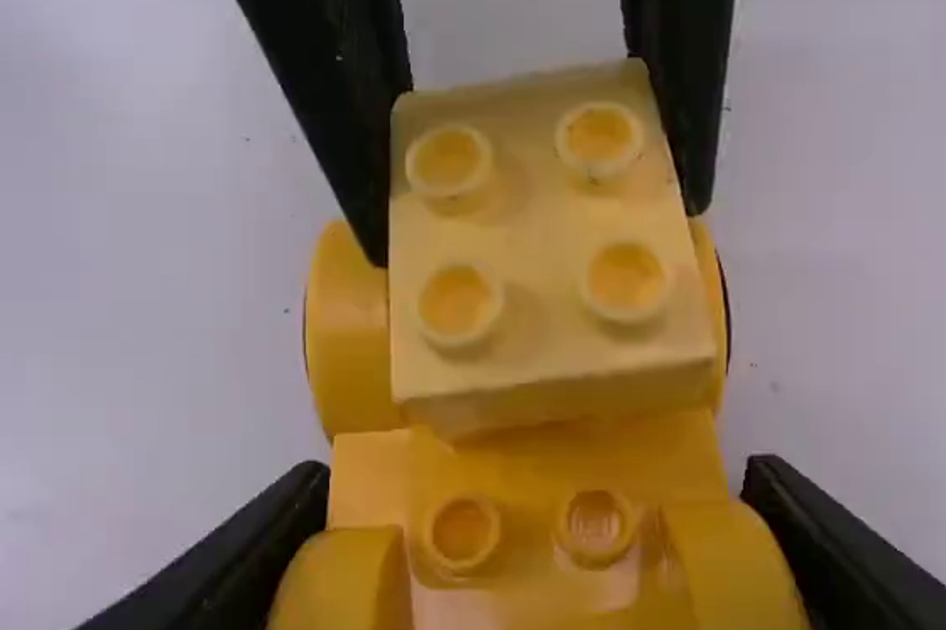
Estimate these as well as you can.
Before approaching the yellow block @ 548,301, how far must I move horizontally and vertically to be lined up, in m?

That's 0.000 m to the right and 0.038 m up.

